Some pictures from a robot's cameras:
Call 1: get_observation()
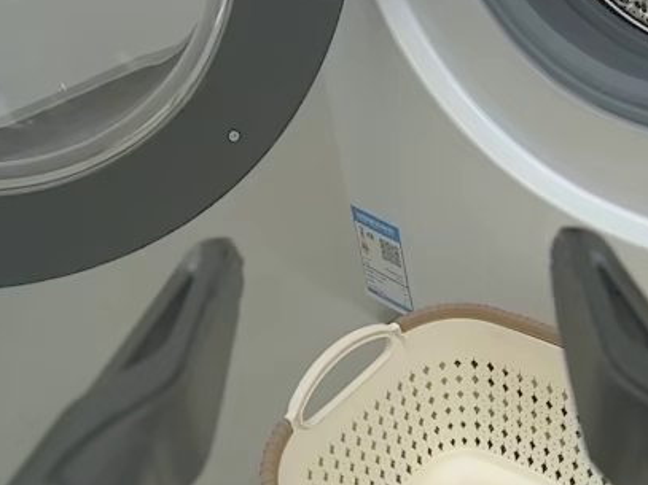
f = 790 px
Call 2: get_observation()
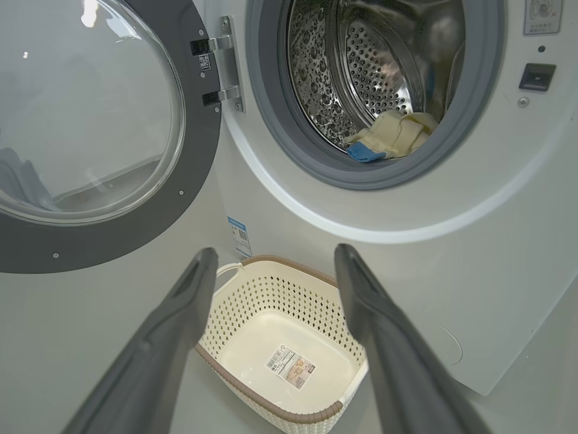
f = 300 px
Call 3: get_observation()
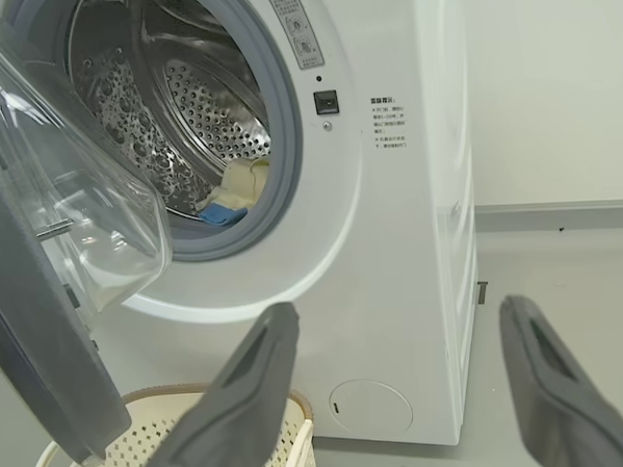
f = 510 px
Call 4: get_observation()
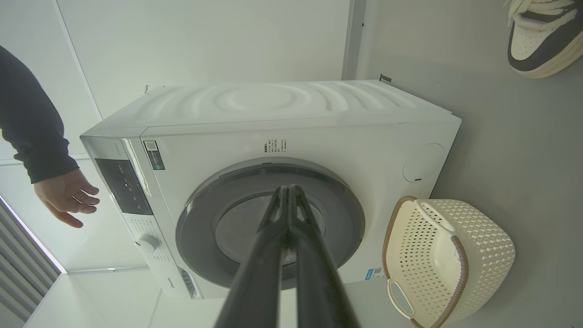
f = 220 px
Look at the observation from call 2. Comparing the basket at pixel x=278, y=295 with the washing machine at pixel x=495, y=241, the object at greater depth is the basket.
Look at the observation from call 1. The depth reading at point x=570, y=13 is 491mm.
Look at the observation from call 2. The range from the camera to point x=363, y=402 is 487mm.
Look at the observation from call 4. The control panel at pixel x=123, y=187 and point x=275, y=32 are 807mm apart.
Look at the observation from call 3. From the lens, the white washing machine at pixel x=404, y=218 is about 495mm away.
